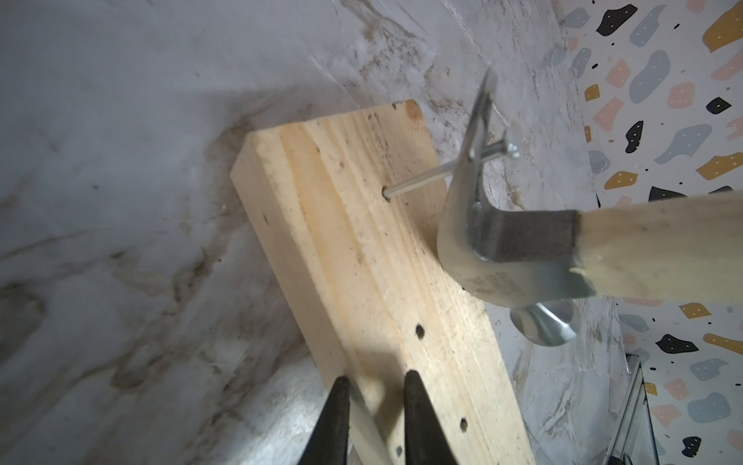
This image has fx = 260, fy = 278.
Query: Relative to the gripper's current aim, how far over and up or down is the wooden block at (362,262)?
(A) 0.1 centimeters to the left, 4.2 centimeters up
(B) 0.1 centimeters to the left, 4.2 centimeters down
Result: (A)
Query: How far does the hand need to go straight ahead to be even with the wooden block at (362,262) in cm?
Result: 1.4 centimeters.
